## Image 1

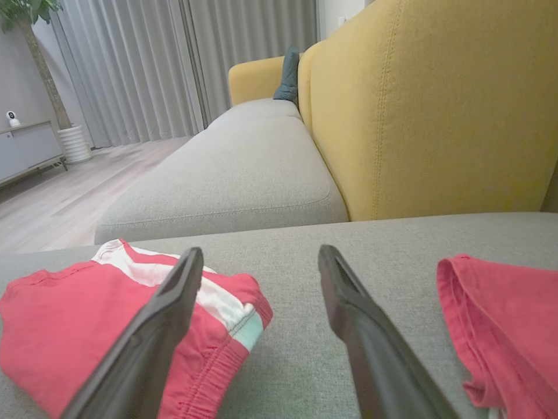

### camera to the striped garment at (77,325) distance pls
8.1 inches.

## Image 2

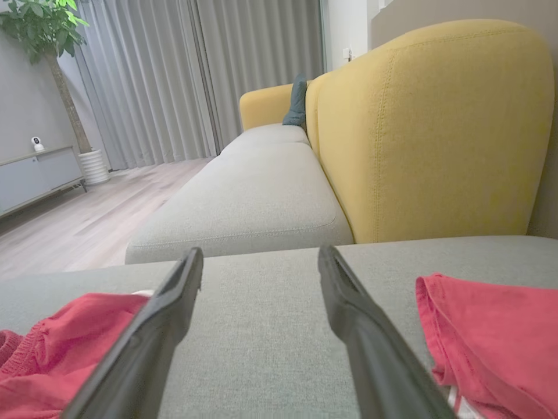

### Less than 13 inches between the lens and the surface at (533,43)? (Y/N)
N.

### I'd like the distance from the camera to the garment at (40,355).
9.5 inches.

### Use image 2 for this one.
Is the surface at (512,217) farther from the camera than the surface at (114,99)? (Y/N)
N.

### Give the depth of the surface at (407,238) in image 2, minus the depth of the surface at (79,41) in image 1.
-106.0 inches.

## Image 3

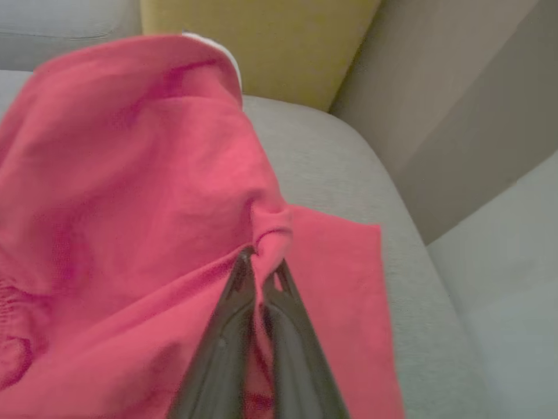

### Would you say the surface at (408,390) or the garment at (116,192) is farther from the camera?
The surface at (408,390).

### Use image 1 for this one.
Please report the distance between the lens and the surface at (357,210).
22.8 inches.

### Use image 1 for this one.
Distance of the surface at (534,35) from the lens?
15.6 inches.

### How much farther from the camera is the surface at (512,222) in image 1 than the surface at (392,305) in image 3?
5.4 inches.

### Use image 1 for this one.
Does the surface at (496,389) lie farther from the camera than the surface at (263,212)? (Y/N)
N.

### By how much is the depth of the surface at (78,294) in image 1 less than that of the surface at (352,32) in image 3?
6.1 inches.

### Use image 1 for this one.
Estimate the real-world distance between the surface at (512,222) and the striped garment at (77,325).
19.4 inches.

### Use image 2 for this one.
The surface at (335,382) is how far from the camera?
9.2 inches.

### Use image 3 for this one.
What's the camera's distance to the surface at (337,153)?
14.1 inches.

